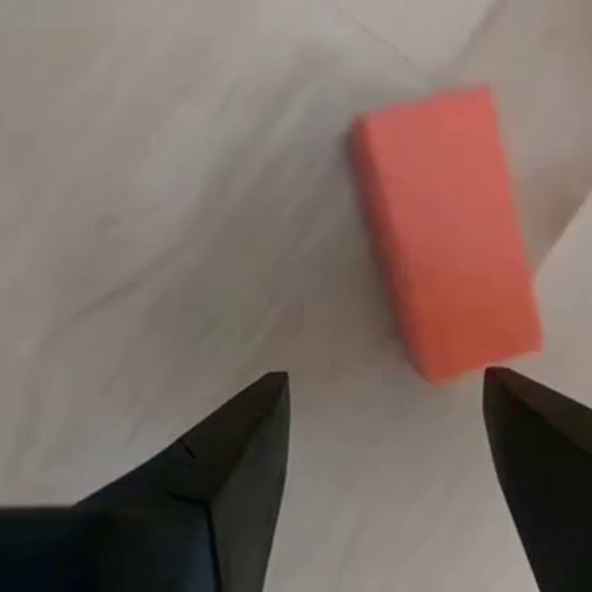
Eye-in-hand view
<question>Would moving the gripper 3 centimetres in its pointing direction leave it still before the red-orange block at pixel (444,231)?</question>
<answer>No</answer>
